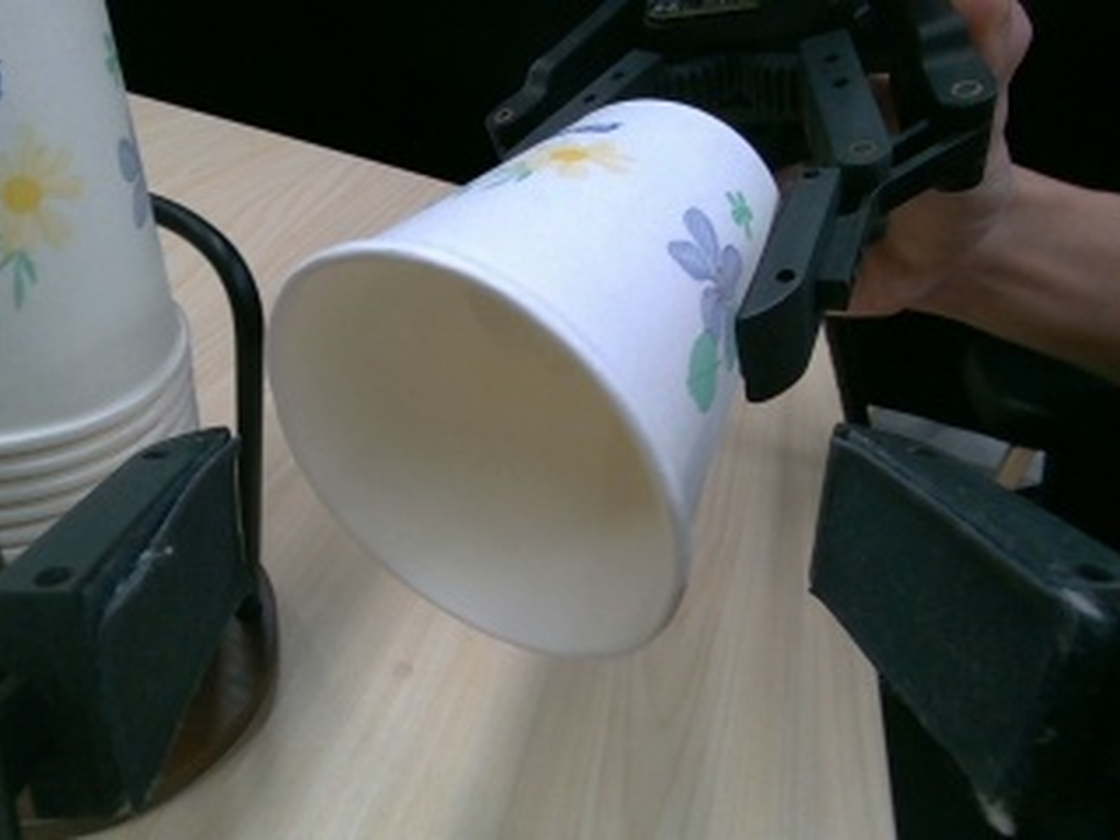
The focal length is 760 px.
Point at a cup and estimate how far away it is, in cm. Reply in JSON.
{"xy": [565, 292], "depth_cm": 8.6}
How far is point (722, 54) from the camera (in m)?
0.185
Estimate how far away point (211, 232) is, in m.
0.165
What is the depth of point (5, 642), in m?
0.063
